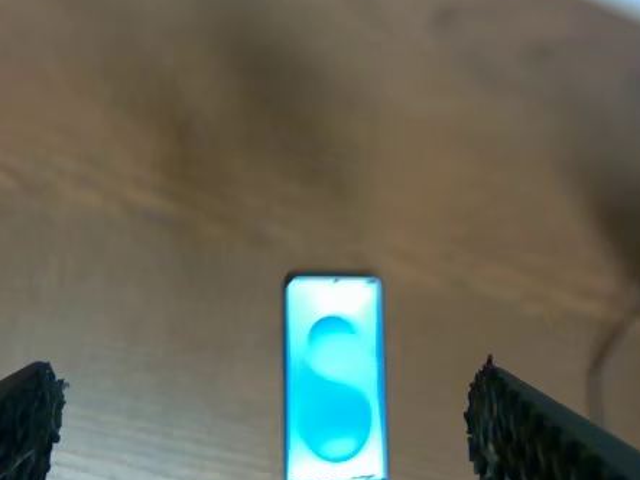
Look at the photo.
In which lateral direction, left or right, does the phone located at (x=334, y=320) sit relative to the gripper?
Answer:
Right
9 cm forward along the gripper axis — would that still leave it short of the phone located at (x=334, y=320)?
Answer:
Yes
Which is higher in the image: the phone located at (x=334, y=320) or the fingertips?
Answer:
The phone located at (x=334, y=320)
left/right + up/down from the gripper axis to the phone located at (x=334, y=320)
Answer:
Right 4.8 cm, then down 14.4 cm
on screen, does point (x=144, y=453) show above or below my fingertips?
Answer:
Below
